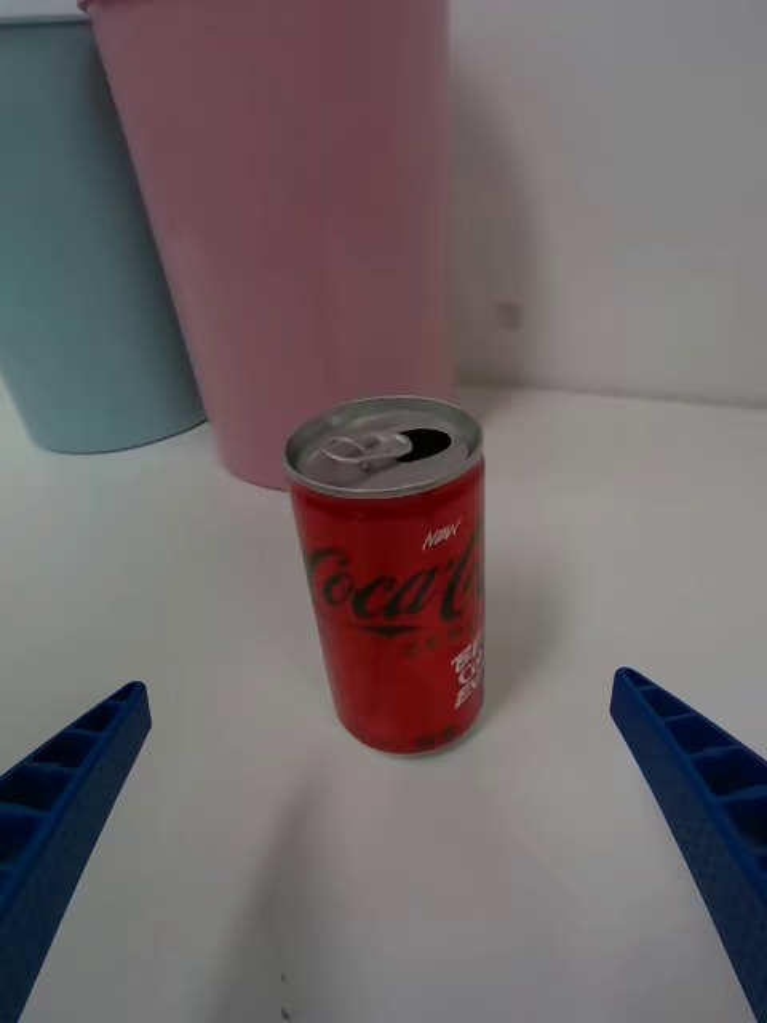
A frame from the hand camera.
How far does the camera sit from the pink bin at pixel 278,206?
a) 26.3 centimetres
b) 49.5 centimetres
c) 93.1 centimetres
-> a
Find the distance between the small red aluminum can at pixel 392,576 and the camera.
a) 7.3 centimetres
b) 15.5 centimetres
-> b
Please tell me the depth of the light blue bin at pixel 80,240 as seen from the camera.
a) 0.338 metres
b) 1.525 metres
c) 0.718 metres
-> a
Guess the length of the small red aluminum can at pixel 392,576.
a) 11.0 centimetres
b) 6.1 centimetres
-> a
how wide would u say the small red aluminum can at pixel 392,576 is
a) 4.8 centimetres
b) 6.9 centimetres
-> a
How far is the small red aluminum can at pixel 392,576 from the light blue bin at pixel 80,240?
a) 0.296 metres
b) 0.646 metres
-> a
